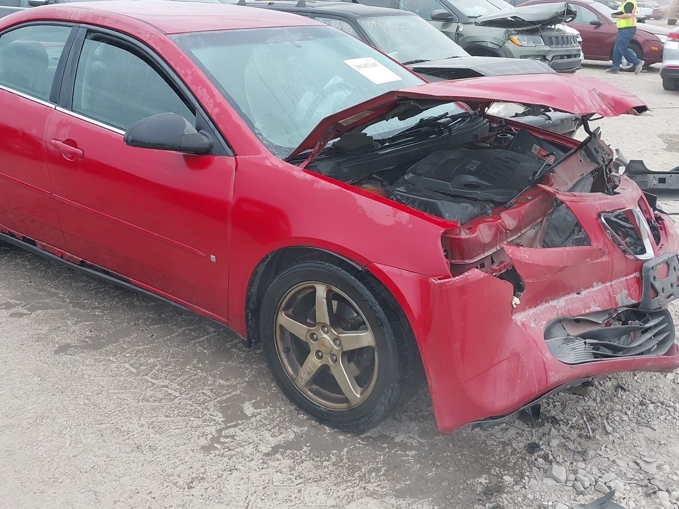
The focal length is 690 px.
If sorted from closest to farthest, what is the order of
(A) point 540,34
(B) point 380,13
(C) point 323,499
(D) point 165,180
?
(C) point 323,499, (D) point 165,180, (B) point 380,13, (A) point 540,34

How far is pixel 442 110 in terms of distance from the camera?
3886mm

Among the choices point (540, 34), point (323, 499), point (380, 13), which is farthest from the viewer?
point (540, 34)

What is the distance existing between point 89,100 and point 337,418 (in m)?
2.02

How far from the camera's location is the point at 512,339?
8.28 feet

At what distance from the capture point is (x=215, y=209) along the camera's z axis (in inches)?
119

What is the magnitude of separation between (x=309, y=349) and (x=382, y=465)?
1.83ft

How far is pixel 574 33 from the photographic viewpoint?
38.4 feet

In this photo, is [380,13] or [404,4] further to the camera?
[404,4]

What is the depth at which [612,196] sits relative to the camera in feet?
10.3

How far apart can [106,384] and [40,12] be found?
216 cm

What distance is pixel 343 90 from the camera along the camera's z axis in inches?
142

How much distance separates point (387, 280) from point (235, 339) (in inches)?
54.8

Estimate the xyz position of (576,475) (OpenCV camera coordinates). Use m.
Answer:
(0.91, 0.85, 2.73)

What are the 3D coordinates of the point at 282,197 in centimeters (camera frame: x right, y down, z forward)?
(-24, -23, 283)

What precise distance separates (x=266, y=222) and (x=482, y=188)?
101 cm

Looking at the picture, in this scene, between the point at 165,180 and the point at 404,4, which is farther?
the point at 404,4

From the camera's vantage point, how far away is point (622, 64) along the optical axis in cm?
1512

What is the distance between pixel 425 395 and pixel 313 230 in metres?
1.08

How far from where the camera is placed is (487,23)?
338 inches

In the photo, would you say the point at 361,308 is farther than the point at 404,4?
No

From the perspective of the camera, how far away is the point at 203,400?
317 cm

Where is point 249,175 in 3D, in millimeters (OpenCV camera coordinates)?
(-384, -337, 2928)
